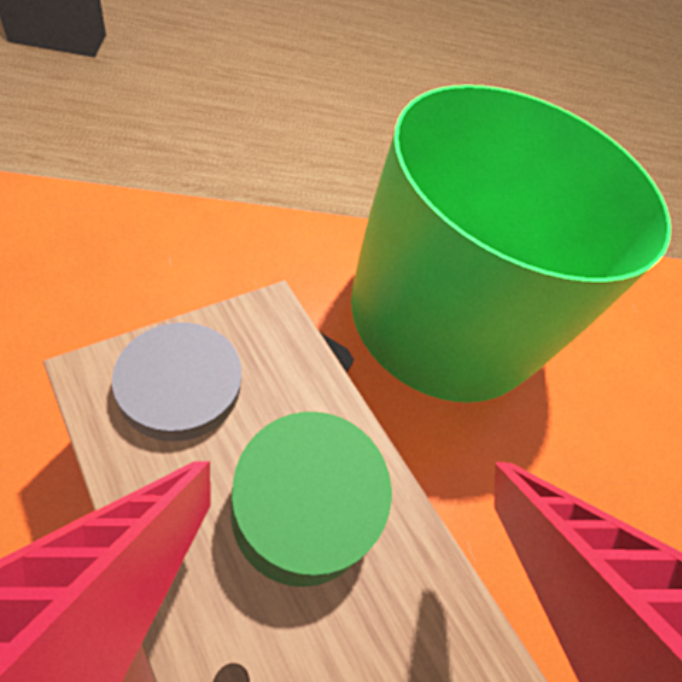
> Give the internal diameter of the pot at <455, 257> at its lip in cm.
Around 13 centimetres
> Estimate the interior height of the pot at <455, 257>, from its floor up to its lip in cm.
Around 11 centimetres
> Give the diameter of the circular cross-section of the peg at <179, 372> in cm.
Around 4 centimetres
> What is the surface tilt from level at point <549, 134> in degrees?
Around 90°
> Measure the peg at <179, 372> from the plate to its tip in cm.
Around 1 centimetre
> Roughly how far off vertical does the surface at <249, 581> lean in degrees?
Around 90°
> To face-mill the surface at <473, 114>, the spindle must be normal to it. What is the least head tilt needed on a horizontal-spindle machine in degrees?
Around 0°
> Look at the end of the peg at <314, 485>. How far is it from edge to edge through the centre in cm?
Around 5 centimetres
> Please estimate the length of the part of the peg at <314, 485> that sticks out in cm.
Around 2 centimetres
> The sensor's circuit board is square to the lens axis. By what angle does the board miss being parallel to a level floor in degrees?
Around 35°
